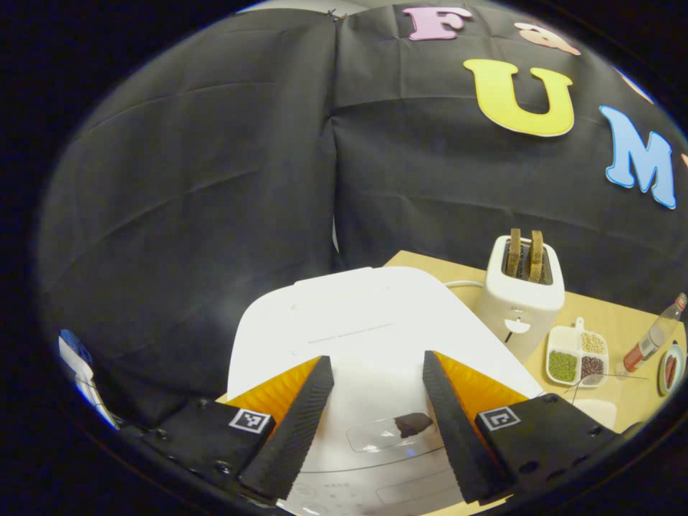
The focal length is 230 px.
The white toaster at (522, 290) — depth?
I'd estimate 25.7 cm.
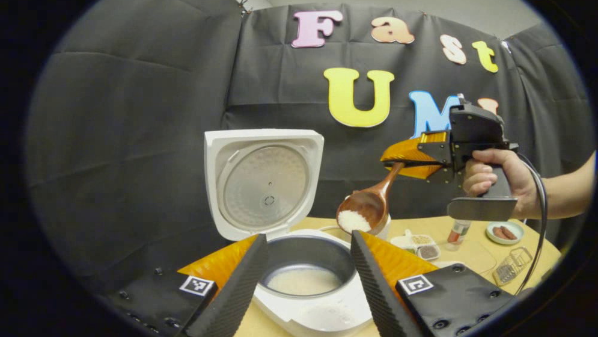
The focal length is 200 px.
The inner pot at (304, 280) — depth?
I'd estimate 42.5 cm.
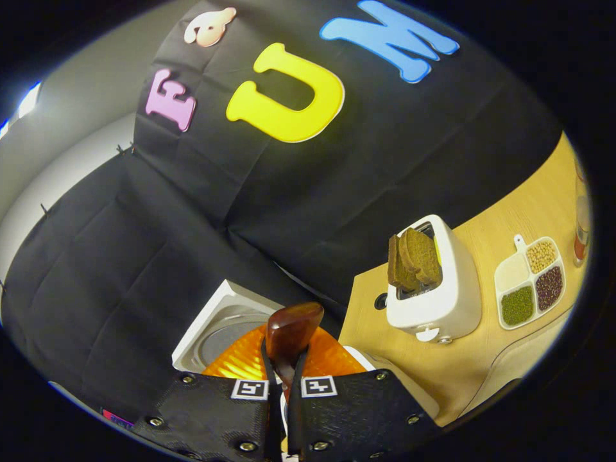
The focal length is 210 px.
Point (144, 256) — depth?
I'd estimate 71.9 cm.
